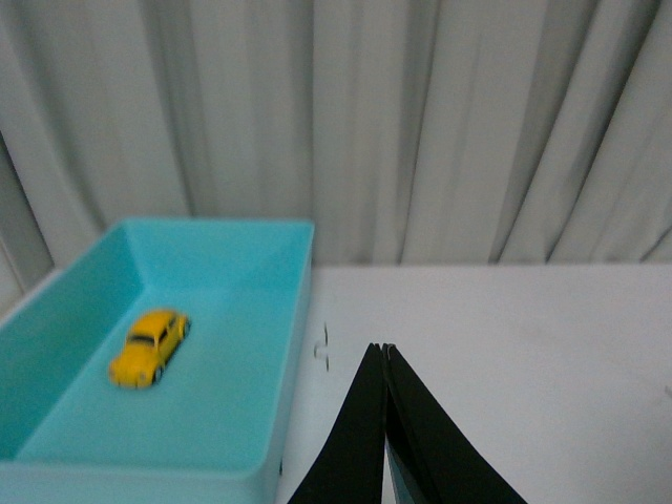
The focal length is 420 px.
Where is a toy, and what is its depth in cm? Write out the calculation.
Position in the image: (158, 333)
Endpoints: (126, 385), (171, 310)
Span in the image = √((171 − 126)² + (385 − 310)²) = 87 px
Physical span ≈ 8.7 cm
Distance from the camera = focal length × physical span / span in the image = 420 × 8.7 / 87 = 42.0 cm
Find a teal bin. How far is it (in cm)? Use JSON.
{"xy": [64, 415], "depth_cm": 38.8}
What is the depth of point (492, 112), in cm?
49.0
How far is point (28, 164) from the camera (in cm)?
50.6
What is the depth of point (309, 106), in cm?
49.5
